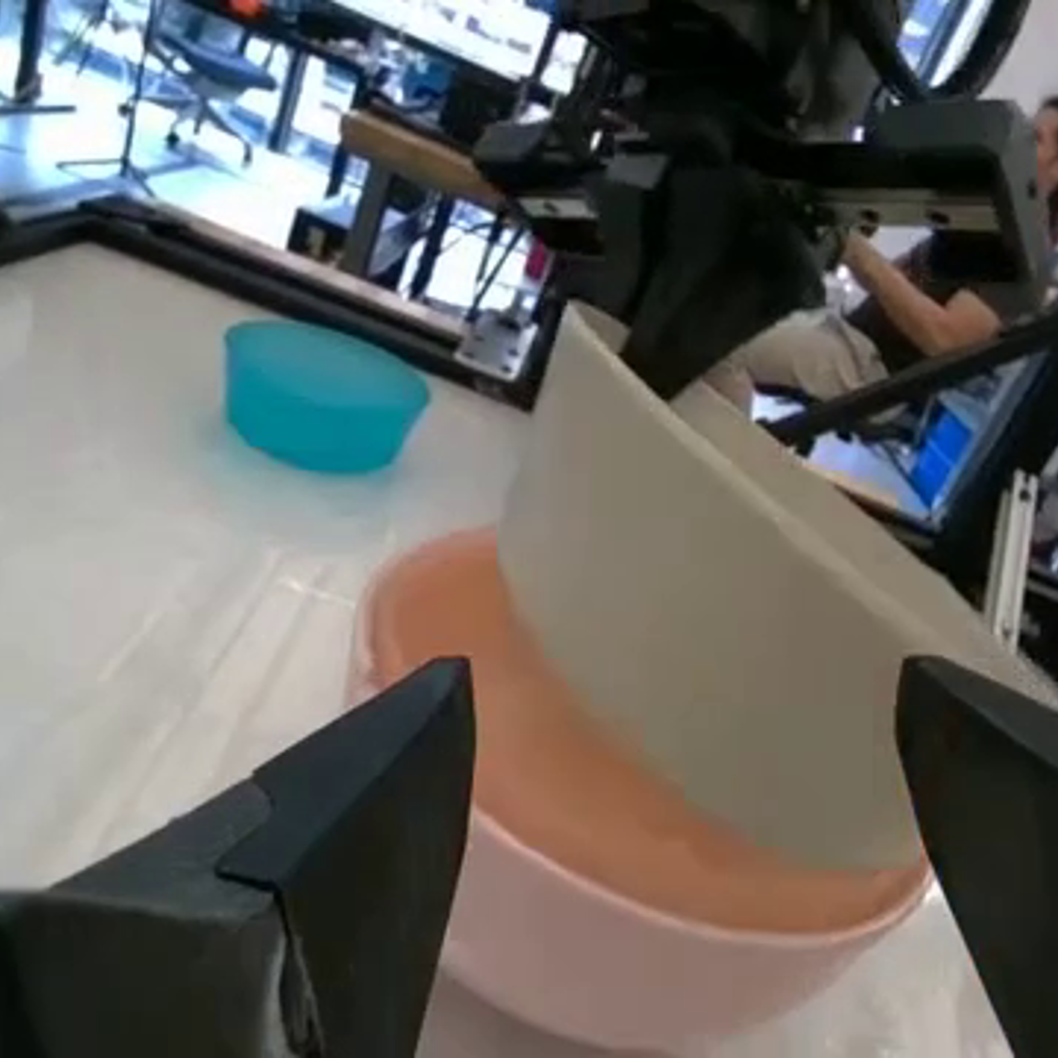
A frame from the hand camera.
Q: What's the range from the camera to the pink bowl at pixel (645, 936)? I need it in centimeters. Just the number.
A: 20.9
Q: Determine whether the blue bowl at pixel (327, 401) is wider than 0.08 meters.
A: yes
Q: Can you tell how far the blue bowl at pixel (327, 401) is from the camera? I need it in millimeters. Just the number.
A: 515
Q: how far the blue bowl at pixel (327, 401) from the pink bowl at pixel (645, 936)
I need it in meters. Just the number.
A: 0.381
